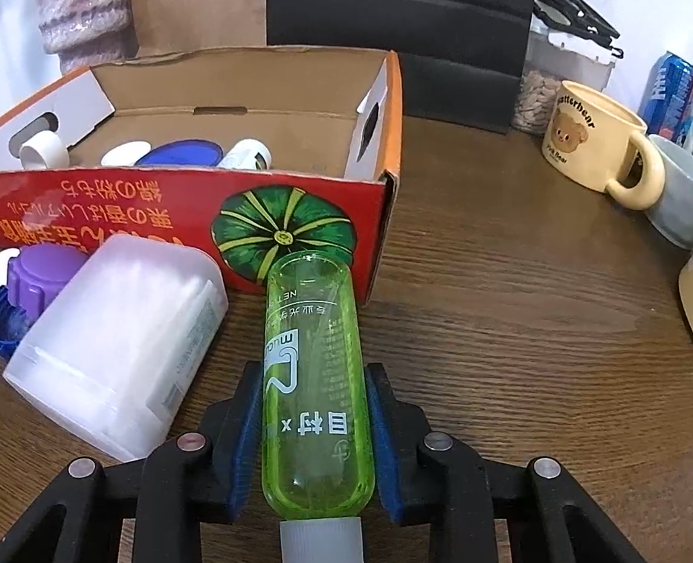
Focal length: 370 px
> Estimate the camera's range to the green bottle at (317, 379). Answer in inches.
3.8in.
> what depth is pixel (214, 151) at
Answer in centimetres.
About 23.2cm.
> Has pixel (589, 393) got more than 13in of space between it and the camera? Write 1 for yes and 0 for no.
0
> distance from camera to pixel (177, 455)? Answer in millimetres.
68mm from the camera.
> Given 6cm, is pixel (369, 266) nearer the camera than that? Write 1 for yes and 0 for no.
0
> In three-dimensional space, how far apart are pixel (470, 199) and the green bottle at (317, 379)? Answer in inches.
Roughly 7.6in.
